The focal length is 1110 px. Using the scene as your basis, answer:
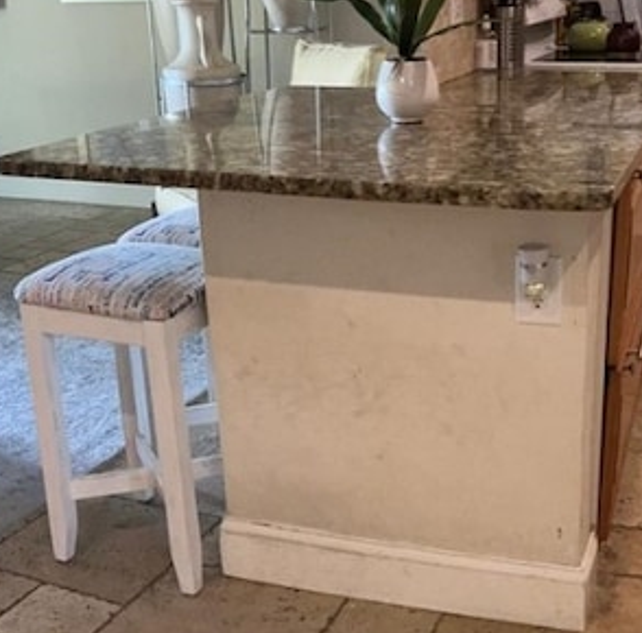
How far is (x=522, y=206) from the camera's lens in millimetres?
1677

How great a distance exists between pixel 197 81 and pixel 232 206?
2.03 m

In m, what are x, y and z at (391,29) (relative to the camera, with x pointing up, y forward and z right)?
(0.57, 2.24, 0.14)

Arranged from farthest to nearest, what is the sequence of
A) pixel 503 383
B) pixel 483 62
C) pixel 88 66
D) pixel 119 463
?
pixel 88 66 → pixel 483 62 → pixel 119 463 → pixel 503 383

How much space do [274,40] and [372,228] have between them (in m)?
3.89

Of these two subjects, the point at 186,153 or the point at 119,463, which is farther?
the point at 119,463

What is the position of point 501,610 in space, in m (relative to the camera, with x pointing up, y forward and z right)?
(-0.56, 2.09, 0.34)

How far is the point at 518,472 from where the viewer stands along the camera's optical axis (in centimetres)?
200

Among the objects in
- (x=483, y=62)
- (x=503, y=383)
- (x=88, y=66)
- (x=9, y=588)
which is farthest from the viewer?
(x=88, y=66)

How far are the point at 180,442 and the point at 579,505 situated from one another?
30.4 inches

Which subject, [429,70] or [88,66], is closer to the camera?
[429,70]

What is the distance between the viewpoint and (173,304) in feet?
6.96

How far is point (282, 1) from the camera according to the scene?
5097mm

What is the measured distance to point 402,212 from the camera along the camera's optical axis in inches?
76.6

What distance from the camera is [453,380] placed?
2000 mm

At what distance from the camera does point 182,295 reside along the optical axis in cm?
214

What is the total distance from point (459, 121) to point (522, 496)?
86 centimetres

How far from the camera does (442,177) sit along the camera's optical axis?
178 centimetres

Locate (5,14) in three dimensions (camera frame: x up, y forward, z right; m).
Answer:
(1.67, 6.51, -1.73)

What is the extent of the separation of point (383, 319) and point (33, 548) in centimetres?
102

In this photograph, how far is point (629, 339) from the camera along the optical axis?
7.69 ft

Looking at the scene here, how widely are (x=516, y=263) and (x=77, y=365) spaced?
209 centimetres
